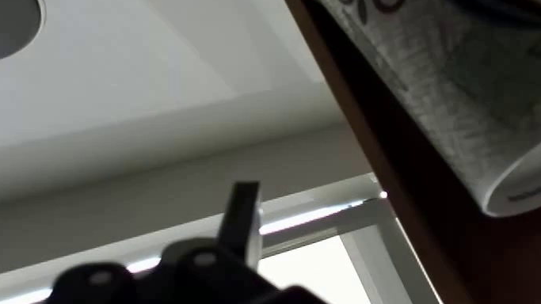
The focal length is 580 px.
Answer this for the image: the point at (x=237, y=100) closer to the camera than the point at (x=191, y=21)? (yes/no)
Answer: no
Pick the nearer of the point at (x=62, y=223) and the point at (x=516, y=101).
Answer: the point at (x=516, y=101)
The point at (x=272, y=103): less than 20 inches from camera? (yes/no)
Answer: no
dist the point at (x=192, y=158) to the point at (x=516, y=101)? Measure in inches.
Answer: approx. 30.4 inches
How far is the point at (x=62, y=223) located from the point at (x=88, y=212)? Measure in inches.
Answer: approx. 1.4 inches
